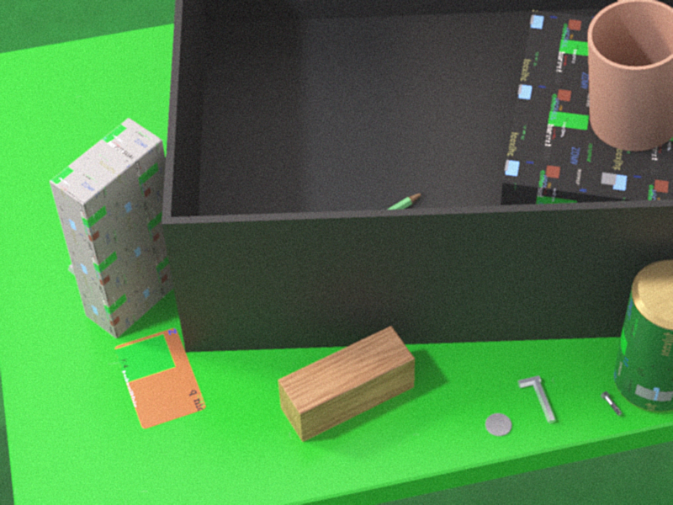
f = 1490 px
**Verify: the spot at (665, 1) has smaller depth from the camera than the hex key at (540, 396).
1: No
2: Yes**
1: No

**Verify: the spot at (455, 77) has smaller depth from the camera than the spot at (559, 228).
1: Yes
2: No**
2: No

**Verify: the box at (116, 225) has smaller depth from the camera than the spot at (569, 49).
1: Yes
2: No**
1: Yes

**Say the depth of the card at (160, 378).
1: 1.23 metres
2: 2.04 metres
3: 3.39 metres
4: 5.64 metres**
1: 1.23 metres

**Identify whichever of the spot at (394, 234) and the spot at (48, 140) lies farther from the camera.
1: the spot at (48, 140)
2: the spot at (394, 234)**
1: the spot at (48, 140)

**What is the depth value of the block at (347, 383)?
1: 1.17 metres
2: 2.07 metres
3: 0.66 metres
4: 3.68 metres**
1: 1.17 metres

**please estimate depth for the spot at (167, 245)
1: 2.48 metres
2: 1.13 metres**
2: 1.13 metres

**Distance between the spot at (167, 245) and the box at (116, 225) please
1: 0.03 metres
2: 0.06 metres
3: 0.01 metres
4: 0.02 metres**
2: 0.06 metres

